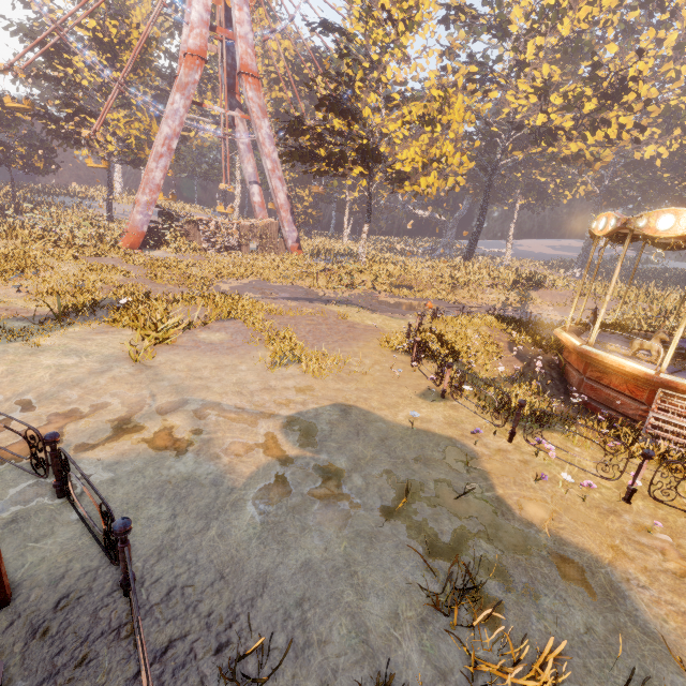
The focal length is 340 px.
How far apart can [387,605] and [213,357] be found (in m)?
7.42

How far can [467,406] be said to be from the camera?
849 centimetres

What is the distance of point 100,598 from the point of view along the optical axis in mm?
3494

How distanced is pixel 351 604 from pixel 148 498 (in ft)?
10.0

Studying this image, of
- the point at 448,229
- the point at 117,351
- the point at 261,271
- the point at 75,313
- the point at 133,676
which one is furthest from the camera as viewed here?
the point at 448,229

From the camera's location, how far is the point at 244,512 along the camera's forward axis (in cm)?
475

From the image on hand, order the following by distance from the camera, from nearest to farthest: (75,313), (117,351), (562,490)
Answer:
(562,490)
(117,351)
(75,313)

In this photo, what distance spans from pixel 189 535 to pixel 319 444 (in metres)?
2.63

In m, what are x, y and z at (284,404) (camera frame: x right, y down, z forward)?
(-1.30, 1.37, 7.64)

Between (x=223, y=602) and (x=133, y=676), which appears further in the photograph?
(x=223, y=602)

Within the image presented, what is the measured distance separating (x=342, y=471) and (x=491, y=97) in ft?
118

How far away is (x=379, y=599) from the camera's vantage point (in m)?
3.82

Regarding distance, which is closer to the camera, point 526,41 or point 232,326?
point 232,326

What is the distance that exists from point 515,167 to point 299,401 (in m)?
57.0

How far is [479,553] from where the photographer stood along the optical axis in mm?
4551

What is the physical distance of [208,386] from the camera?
7922 mm

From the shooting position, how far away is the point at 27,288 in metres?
13.1

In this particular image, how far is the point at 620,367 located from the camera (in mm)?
9039

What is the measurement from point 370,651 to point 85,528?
3628 mm

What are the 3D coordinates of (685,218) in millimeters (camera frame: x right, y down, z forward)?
(7796, -2843, 7809)

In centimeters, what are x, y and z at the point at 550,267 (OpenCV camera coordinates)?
(3466, -1263, 5731)

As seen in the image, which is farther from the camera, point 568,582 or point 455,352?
point 455,352

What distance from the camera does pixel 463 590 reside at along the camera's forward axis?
156 inches
